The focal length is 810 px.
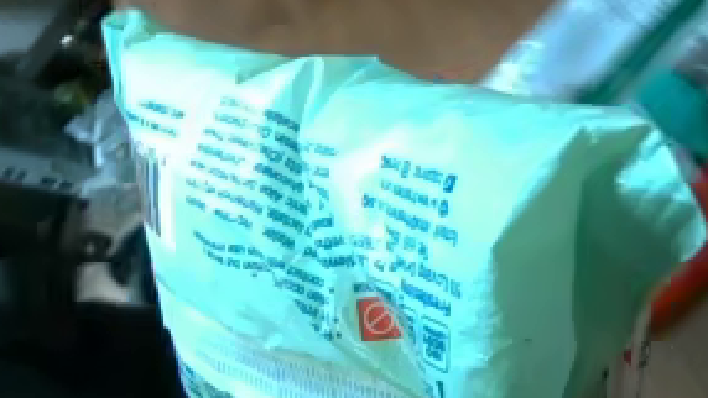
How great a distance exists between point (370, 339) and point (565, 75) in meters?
0.277

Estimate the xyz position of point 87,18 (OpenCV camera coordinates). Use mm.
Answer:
(-725, -509, 2383)

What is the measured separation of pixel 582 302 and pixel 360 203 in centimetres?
2.7

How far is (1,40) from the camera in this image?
2.386 meters

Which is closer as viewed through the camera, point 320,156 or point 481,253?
point 481,253

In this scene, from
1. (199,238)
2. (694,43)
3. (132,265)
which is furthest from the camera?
(132,265)

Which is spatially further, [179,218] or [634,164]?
[179,218]

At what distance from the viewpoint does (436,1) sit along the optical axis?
1.530 feet

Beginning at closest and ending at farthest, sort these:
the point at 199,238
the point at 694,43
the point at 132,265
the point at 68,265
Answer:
the point at 199,238
the point at 694,43
the point at 68,265
the point at 132,265

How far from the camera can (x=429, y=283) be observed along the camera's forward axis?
3.17 inches

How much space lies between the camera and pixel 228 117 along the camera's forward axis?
109mm

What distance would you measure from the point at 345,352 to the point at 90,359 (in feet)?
1.166

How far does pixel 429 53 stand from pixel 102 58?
6.744ft

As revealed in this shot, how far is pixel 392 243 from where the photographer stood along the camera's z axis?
0.278 ft

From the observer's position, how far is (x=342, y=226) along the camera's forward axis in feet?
0.315

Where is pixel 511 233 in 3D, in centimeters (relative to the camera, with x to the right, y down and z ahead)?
(1.5, 0.3, 7.5)

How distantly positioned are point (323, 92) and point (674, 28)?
256 millimetres

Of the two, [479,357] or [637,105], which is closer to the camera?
[479,357]

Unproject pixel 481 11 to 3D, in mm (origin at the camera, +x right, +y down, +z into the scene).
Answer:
(71, -104, 434)

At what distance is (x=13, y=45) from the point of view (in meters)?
2.402

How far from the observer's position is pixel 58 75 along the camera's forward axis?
245.8 centimetres

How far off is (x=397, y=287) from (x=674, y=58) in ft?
0.866

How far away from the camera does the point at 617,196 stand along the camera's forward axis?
83mm
